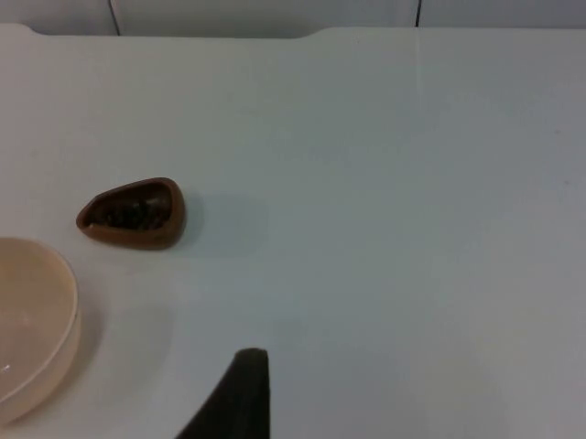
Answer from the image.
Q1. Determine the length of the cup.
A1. Lengthwise, the cup comes in at around 9.5 cm.

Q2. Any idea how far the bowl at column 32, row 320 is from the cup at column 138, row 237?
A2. distance from the bowl to the cup is roughly 10.6 cm

